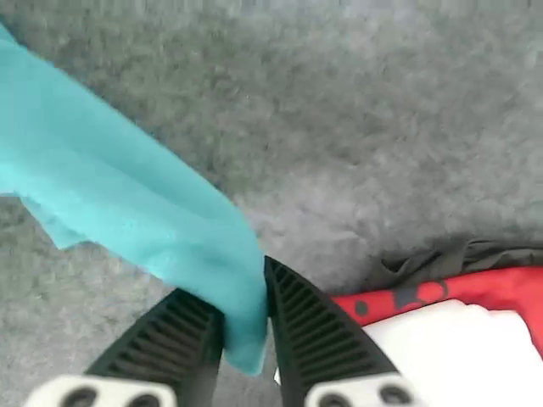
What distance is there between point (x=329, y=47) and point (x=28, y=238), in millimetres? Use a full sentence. The vector from point (x=329, y=47) to point (x=28, y=238) has a length of 217 millimeters.
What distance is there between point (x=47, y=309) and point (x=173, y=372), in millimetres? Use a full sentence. The vector from point (x=47, y=309) to point (x=173, y=372) has a length of 210 millimeters.
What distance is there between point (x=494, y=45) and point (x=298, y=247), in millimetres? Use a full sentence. The vector from point (x=494, y=45) to point (x=298, y=247) has a length of 171 millimeters.
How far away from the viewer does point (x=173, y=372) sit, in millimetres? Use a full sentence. The depth of point (x=173, y=372) is 84 millimeters.
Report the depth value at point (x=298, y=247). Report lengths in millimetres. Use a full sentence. The depth at point (x=298, y=247) is 248 millimeters.
